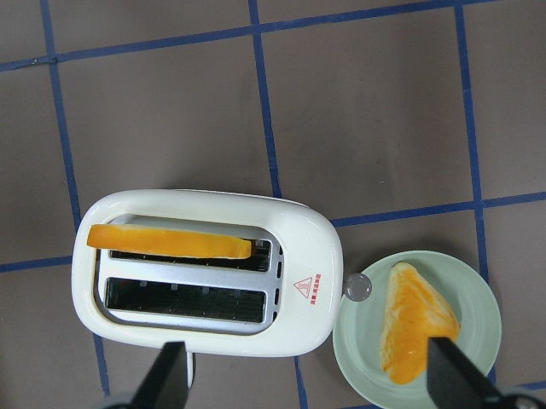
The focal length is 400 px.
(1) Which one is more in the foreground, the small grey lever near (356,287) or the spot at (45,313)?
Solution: the small grey lever near (356,287)
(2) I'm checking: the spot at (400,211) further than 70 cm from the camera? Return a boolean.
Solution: false
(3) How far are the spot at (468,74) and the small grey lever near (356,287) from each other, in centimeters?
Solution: 30.2 cm
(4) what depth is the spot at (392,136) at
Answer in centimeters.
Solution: 47.1 cm
